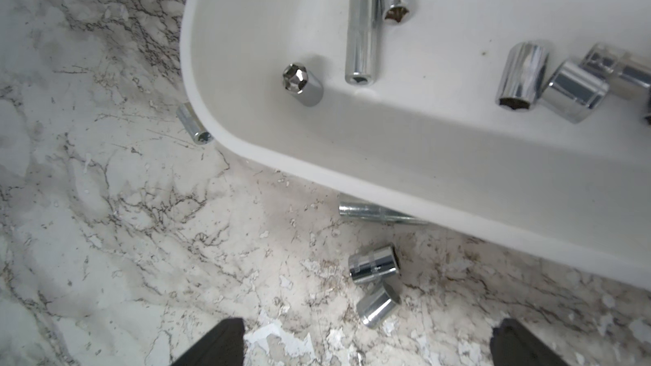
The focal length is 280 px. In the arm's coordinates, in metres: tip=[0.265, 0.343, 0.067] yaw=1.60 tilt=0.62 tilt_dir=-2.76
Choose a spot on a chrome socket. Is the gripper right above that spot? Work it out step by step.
Chrome socket: at (303, 86)
Going straight down, the gripper lands at: (383, 298)
Offset right in the image ≈ -0.041 m
Offset up in the image ≈ 0.103 m
Image right, in the arm's axes = (cos(yaw), sin(yaw)) = (cos(1.60), sin(1.60)) = (-0.029, 1.000)
Image up, in the arm's axes = (-sin(yaw), cos(yaw)) = (-1.000, -0.029)
Move = offset right × image right + offset up × image up = -0.041 × (-0.029, 1.000) + 0.103 × (-1.000, -0.029) = (-0.102, -0.044) m
Target = tip + move = (0.265, 0.343) + (-0.102, -0.044) = (0.163, 0.299) m
Length of the move = √((-0.102)² + (-0.044)²) = 0.111 m
Lined up (within 0.02 m)? 0.111 ≥ 0.02, so no
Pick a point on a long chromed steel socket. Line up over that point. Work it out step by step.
Long chromed steel socket: at (527, 60)
Going straight down, the gripper lands at: (383, 298)
Offset right in the image ≈ 0.070 m
Offset up in the image ≈ 0.107 m
Image right, in the arm's axes = (cos(yaw), sin(yaw)) = (cos(1.60), sin(1.60)) = (-0.029, 1.000)
Image up, in the arm's axes = (-sin(yaw), cos(yaw)) = (-1.000, -0.029)
Move = offset right × image right + offset up × image up = 0.070 × (-0.029, 1.000) + 0.107 × (-1.000, -0.029) = (-0.109, 0.067) m
Target = tip + move = (0.265, 0.343) + (-0.109, 0.067) = (0.156, 0.410) m
Length of the move = √((-0.109)² + 0.067²) = 0.128 m
Lined up already (within 0.02 m)? 0.128 ≥ 0.02, so no
